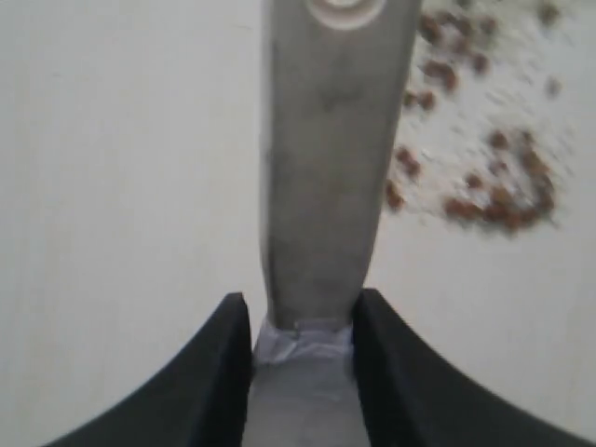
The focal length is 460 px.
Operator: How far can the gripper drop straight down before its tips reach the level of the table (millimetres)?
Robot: 147
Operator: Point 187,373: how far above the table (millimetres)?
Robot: 193
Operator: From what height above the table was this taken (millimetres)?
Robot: 254
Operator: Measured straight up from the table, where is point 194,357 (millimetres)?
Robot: 187
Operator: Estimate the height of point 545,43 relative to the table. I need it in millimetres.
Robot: 0
